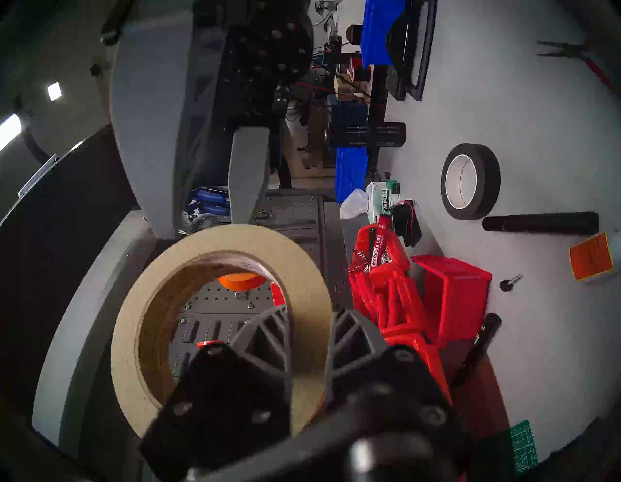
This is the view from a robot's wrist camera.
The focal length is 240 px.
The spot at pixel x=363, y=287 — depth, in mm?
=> 390
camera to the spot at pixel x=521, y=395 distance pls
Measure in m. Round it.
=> 0.22
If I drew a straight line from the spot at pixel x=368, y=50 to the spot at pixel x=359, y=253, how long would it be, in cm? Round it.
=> 50
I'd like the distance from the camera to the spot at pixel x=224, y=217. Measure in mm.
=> 728
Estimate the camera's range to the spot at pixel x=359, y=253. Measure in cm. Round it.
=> 48
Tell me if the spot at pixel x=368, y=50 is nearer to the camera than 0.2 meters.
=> Nope.
